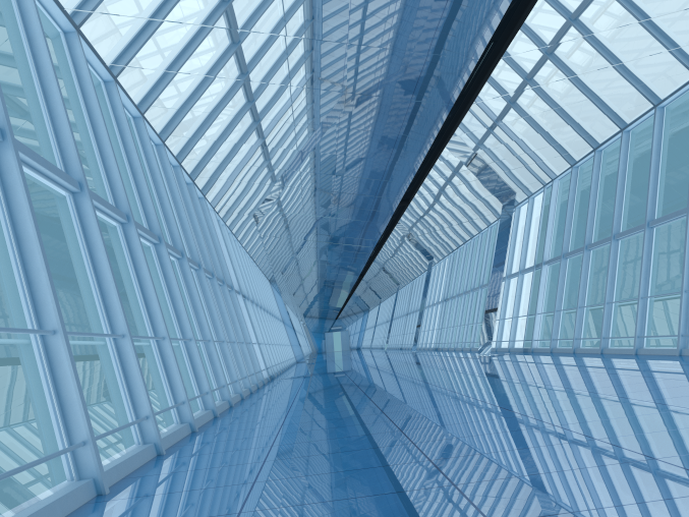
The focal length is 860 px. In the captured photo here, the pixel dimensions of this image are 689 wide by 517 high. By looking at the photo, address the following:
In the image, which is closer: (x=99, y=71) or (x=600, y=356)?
(x=99, y=71)

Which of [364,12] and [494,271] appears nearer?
[364,12]

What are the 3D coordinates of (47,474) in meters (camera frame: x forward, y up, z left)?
(21.85, -4.58, 6.59)

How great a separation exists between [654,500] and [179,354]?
52.3ft

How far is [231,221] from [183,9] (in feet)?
51.3

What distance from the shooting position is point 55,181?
7.33 meters

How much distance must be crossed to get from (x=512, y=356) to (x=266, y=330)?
655cm

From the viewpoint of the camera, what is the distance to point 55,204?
79.3 ft

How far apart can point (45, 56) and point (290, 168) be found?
9.31 m

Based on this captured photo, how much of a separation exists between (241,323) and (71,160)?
14.0 m

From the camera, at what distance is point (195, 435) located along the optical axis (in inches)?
365

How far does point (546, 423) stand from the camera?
6653 mm

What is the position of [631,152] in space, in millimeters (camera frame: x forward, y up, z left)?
(36559, 4411, -12364)

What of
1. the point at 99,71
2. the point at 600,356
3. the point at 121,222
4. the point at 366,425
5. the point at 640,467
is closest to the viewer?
the point at 640,467

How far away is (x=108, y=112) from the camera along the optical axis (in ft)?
84.5

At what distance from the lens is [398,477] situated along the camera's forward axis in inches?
195

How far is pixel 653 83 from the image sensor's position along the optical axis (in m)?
13.8

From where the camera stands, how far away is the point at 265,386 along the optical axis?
20510mm

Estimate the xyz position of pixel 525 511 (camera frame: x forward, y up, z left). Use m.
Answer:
(3.70, -0.96, -0.72)

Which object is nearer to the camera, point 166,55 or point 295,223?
point 166,55

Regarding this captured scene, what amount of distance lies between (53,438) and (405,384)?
10106mm

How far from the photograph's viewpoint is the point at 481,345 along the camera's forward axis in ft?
84.8

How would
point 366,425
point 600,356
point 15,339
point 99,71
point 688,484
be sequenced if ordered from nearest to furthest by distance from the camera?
point 688,484
point 366,425
point 99,71
point 600,356
point 15,339
